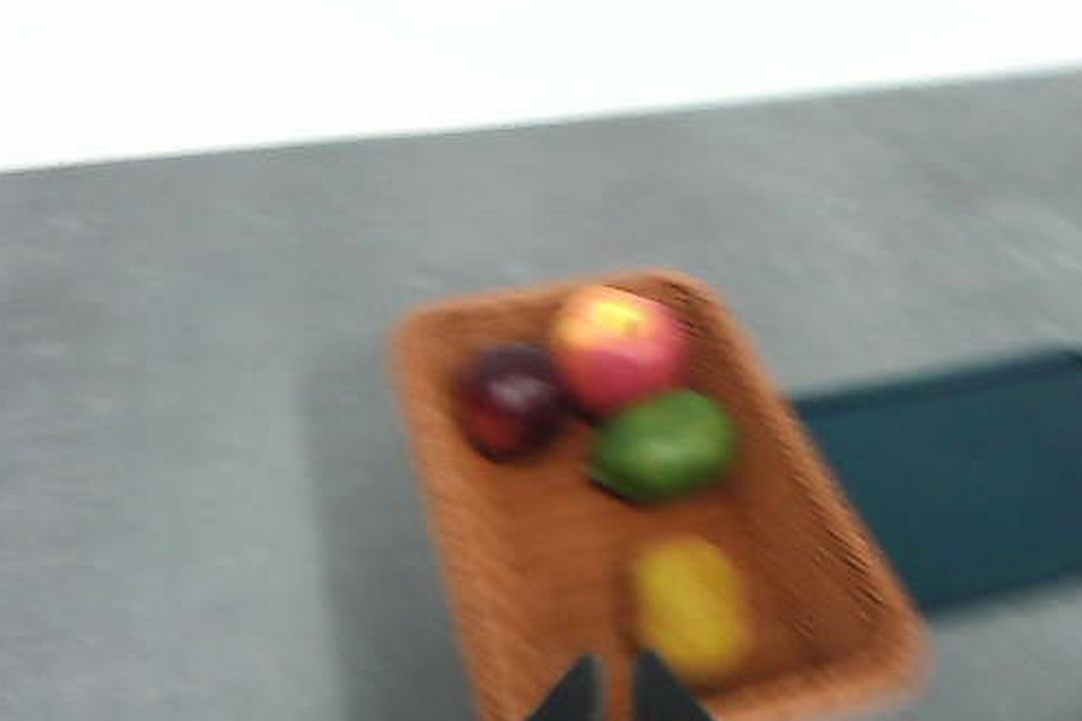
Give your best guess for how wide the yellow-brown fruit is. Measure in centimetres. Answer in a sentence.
The width across the yellow-brown fruit works out to 5.3 centimeters.
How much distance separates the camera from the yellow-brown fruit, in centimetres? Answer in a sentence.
Relative to the camera, the yellow-brown fruit sits at a depth of 44.9 centimeters.
